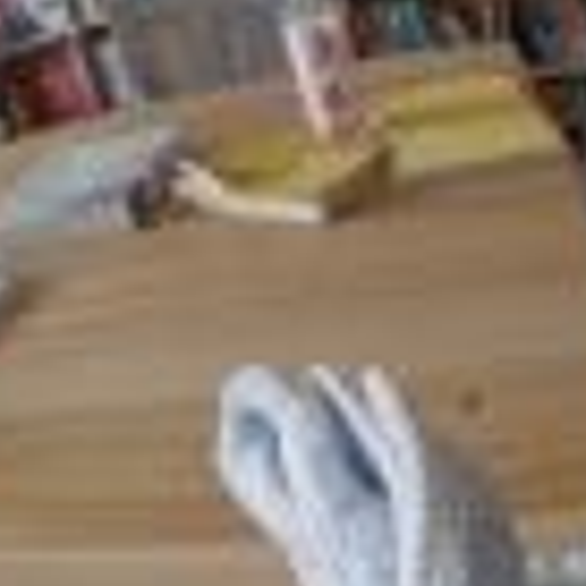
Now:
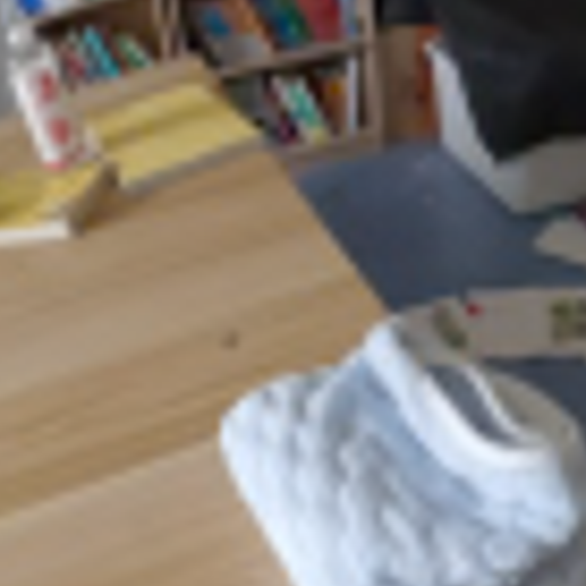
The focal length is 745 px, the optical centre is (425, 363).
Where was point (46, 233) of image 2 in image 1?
[295, 213]
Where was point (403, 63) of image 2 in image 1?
out of view
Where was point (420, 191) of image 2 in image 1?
out of view
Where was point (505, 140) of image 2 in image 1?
out of view
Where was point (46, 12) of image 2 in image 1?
out of view
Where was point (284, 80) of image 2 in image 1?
out of view
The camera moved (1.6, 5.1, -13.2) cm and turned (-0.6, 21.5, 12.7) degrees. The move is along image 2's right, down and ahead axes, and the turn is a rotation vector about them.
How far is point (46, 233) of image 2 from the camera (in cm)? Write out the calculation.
Same point in image 1: (295, 213)
Lens distortion: too large to triangulate
Depth ≈ 73.7 cm
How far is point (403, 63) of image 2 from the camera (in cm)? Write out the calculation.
Same point in image 1: out of view, so can't triangulate
Depth ≈ 222.8 cm
